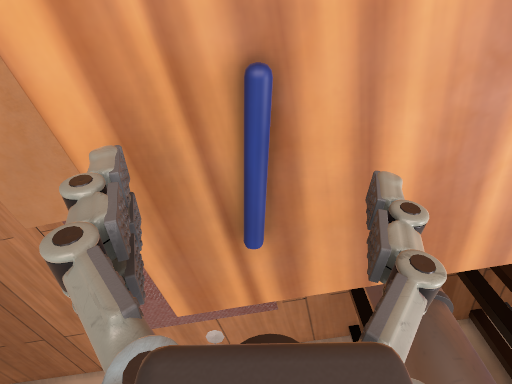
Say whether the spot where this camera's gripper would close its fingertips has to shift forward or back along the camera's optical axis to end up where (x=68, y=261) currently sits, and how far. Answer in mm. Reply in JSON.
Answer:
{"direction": "back", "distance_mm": 68}

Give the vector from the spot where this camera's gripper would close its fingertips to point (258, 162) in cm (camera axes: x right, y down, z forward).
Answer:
(0.3, -1.3, 1.1)

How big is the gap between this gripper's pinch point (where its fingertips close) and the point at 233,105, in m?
0.044

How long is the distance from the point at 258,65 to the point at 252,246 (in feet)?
0.370

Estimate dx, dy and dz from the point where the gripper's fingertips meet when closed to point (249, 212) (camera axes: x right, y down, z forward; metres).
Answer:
(-0.002, 0.016, 0.032)

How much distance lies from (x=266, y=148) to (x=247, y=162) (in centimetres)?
1.3

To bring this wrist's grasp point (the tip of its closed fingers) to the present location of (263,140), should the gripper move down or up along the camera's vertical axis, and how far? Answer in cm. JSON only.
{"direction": "up", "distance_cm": 2.3}

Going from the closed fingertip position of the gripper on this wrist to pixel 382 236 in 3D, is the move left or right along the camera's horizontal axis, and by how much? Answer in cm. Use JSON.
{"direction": "right", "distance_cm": 4.8}

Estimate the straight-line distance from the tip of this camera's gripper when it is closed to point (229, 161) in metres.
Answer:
0.033

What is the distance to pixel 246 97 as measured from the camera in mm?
139

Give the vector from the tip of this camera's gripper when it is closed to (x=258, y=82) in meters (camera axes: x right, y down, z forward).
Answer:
(0.003, -0.047, -0.013)

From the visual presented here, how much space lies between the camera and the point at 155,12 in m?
0.128

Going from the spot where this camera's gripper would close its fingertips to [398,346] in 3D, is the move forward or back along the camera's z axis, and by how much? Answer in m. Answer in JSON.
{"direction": "back", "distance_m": 0.070}

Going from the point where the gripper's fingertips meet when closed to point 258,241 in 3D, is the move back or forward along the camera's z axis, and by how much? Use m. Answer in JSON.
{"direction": "forward", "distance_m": 0.046}

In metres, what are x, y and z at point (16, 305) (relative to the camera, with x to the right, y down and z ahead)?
(-1.252, 0.593, 1.505)

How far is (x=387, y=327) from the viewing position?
0.076m

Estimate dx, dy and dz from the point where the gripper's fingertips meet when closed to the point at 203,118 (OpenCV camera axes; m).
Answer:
(-0.027, -0.036, 0.010)

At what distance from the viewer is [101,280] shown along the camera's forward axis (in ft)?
0.233

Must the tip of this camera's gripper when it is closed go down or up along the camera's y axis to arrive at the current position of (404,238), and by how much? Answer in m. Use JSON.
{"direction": "down", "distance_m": 0.020}
